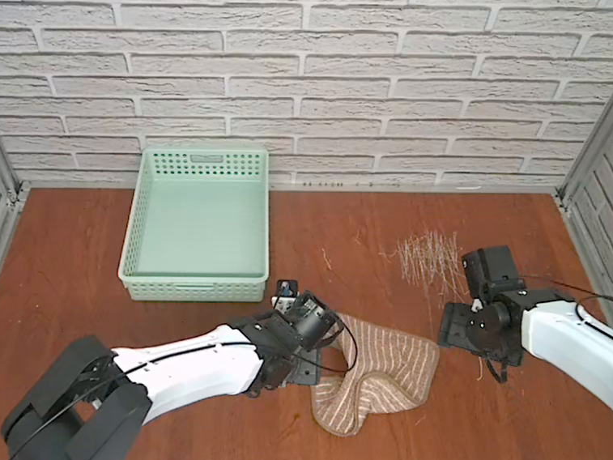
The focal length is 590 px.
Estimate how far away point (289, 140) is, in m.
1.19
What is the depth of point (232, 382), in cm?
62.4
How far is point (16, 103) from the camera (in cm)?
111.2
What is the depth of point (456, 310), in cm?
86.9
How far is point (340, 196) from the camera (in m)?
1.22
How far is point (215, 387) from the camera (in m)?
0.60
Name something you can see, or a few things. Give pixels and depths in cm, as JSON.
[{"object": "mint green plastic basket", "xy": [200, 225], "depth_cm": 117.4}]
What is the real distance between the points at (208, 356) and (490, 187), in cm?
89.6
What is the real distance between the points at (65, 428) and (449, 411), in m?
0.65
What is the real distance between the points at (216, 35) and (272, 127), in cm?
22.3
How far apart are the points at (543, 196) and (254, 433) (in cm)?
79.8
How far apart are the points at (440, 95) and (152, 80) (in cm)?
53.4
